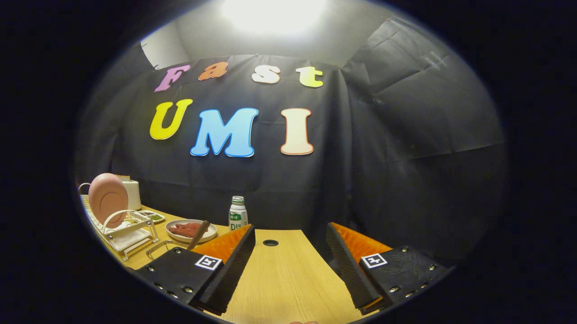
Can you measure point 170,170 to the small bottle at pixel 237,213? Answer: ~556 millimeters
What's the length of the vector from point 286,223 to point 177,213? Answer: ~575 millimeters
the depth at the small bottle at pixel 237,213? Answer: ~376 millimeters
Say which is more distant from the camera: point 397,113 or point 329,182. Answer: Point 329,182
